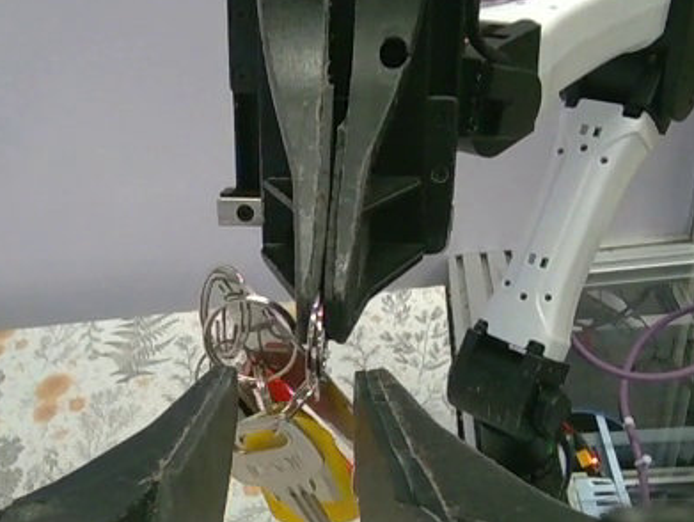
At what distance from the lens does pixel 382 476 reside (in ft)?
0.338

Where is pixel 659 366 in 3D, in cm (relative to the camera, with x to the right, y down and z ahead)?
(31.8, 10.8, 71.5)

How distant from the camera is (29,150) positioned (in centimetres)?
82.1

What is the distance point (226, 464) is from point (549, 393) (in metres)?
0.439

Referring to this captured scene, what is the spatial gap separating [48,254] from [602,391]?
70.4cm

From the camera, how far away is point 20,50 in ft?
2.458

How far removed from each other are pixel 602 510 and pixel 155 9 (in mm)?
642

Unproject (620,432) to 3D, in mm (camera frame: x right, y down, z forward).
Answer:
(250, 157, 637)

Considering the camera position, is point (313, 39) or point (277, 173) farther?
point (277, 173)

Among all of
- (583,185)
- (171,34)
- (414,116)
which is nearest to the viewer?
(414,116)

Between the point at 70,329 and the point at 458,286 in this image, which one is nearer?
the point at 458,286

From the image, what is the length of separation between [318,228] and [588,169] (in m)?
0.408

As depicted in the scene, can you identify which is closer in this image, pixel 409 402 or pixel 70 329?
pixel 409 402

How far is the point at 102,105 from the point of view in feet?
2.572

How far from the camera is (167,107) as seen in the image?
783mm

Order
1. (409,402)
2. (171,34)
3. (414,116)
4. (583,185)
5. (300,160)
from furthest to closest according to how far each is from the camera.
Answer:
(171,34), (583,185), (414,116), (300,160), (409,402)

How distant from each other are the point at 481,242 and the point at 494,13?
51.1cm

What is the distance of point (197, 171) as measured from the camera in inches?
32.65

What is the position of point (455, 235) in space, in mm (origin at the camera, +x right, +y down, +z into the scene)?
(134, -31, 878)

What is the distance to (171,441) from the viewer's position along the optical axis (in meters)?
0.096

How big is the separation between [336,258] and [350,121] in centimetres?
3.9

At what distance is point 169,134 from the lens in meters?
0.802

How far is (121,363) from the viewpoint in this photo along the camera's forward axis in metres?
0.831
